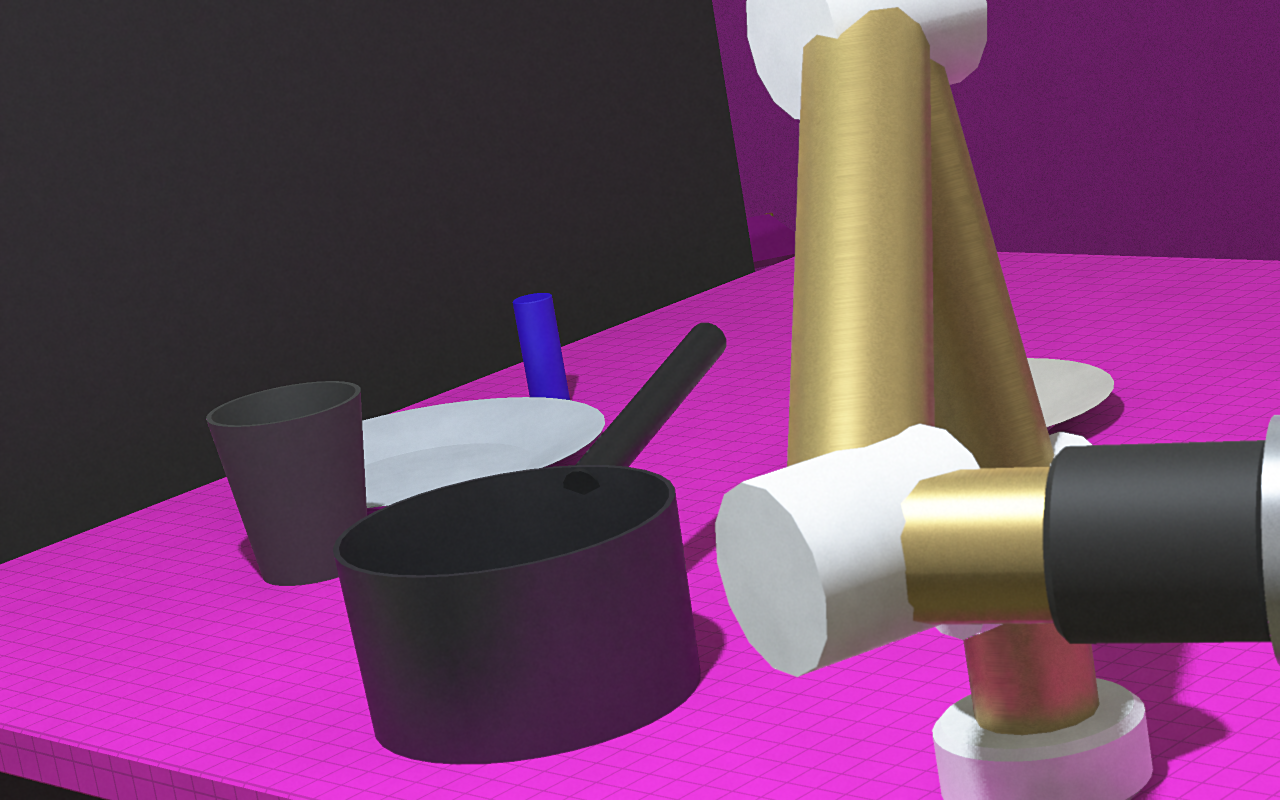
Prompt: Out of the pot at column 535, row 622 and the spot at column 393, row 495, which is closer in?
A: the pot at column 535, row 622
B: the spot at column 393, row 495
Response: A

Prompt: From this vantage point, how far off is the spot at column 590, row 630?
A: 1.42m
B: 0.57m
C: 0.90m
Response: A

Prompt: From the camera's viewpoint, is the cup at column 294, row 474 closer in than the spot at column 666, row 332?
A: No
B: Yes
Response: B

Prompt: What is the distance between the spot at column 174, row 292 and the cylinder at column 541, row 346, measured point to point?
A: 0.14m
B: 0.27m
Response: B

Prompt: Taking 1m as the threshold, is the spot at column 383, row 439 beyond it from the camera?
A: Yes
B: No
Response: A

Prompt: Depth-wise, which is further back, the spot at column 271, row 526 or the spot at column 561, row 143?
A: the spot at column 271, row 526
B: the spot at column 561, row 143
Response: B

